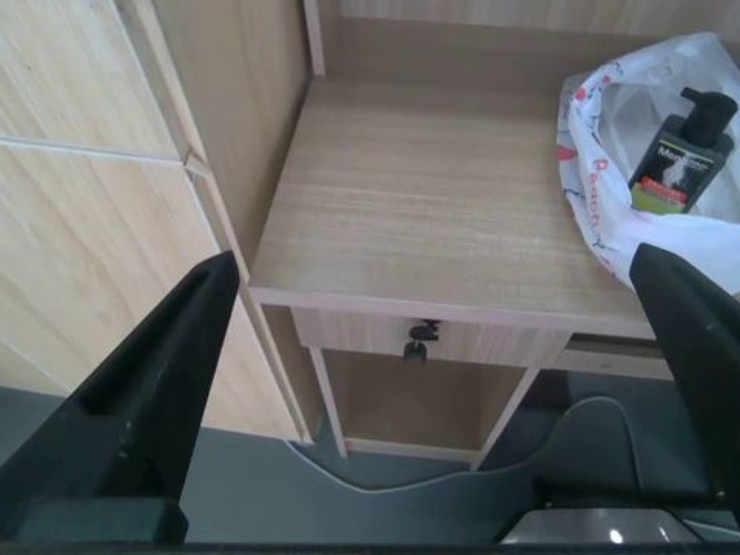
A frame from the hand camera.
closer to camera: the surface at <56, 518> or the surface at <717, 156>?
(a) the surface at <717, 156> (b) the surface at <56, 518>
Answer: (b) the surface at <56, 518>
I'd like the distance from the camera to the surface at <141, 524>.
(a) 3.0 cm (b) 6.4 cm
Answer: (b) 6.4 cm
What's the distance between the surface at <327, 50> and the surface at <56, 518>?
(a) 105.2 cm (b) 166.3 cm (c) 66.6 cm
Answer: (c) 66.6 cm
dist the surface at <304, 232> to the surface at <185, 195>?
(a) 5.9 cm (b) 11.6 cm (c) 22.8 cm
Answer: (b) 11.6 cm
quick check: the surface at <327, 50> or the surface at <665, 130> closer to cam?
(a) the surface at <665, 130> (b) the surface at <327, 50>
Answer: (a) the surface at <665, 130>
